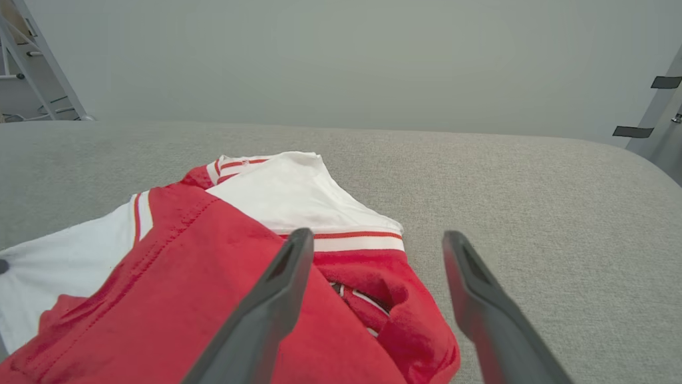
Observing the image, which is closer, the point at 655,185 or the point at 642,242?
the point at 642,242

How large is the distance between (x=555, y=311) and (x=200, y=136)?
0.42 metres

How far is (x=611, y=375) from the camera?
17.4 centimetres

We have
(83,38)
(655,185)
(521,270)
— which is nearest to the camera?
(521,270)

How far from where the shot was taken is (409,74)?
0.58m

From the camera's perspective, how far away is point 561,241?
25.4cm

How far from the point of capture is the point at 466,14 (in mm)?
505

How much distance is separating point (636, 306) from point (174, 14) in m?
0.76

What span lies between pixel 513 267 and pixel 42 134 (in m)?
0.61

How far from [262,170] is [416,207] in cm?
13.8

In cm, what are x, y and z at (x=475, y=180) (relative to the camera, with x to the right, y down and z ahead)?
(13.8, -1.2, 32.5)

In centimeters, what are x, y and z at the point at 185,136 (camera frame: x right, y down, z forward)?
(-19.6, -6.9, 42.9)

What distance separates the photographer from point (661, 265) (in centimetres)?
23.3

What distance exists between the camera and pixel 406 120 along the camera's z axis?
0.64 meters

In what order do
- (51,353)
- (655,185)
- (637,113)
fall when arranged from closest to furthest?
1. (51,353)
2. (655,185)
3. (637,113)

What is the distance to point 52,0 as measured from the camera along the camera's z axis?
64.9 cm

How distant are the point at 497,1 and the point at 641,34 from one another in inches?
9.02

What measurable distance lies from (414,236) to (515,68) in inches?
17.11

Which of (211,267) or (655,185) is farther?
(655,185)

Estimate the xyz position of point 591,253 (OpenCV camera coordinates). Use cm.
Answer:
(20.2, 4.9, 24.4)

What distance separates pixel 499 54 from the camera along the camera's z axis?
0.53m

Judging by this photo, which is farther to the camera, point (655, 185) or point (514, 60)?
point (514, 60)

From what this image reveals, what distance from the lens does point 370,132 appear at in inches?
17.16
